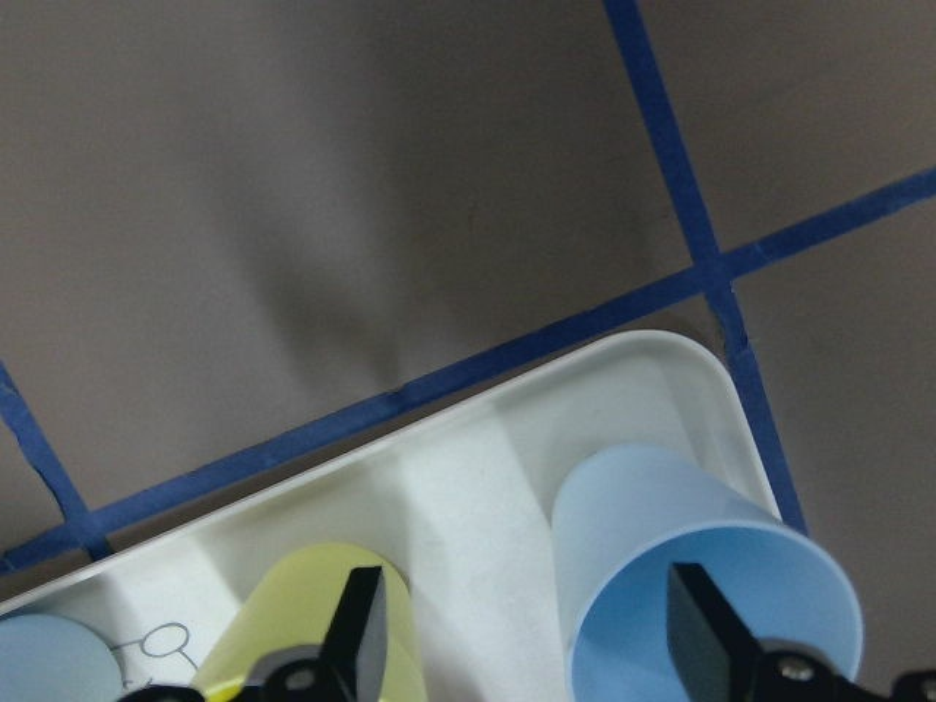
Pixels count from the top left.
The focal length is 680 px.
left-right and up-down from the tool axis to the IKEA cup at pixel (x=644, y=533): right: 30 mm and up: 12 mm
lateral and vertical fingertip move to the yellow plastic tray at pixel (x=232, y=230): no yellow plastic tray in this image
sideways move to the tray at pixel (x=468, y=467): left: 14 mm
